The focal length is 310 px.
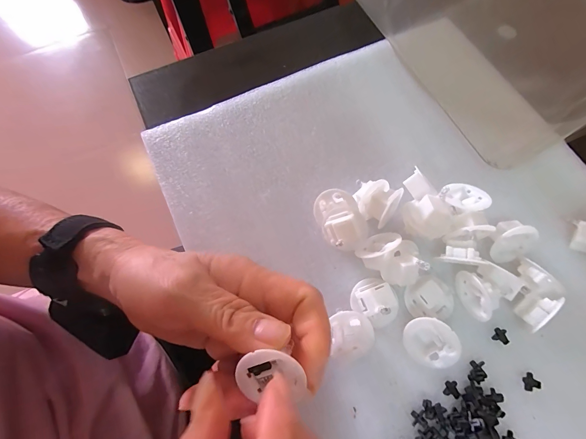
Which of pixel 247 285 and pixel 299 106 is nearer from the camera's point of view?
pixel 247 285

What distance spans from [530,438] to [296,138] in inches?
10.20

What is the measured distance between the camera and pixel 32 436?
0.21m

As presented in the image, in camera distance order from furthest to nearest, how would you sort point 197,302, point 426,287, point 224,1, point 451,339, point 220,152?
1. point 224,1
2. point 220,152
3. point 426,287
4. point 451,339
5. point 197,302

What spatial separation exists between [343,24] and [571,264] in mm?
320

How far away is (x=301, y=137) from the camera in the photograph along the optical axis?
0.859ft

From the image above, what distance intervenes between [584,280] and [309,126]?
0.23 metres

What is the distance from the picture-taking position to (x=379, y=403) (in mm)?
196

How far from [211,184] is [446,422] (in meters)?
0.23

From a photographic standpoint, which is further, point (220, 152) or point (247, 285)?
point (220, 152)

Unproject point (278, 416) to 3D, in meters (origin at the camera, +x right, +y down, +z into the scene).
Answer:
(-0.005, 0.072, 0.111)

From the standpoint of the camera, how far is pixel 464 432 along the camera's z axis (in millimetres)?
180

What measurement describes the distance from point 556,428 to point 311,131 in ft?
0.87

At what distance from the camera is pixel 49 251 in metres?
0.19

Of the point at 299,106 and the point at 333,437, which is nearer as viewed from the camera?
the point at 333,437

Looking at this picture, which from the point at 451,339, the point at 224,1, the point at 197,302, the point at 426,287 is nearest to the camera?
the point at 197,302

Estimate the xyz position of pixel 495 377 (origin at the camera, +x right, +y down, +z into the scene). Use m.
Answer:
(0.131, 0.102, 0.198)

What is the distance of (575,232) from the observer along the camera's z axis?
223mm

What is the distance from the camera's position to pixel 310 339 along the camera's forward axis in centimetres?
14.9

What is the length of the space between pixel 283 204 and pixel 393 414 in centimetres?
16.0

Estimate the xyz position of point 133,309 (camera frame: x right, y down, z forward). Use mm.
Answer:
(-90, 51, 171)

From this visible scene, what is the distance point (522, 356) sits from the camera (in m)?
0.20

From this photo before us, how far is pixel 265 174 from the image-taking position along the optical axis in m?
0.25
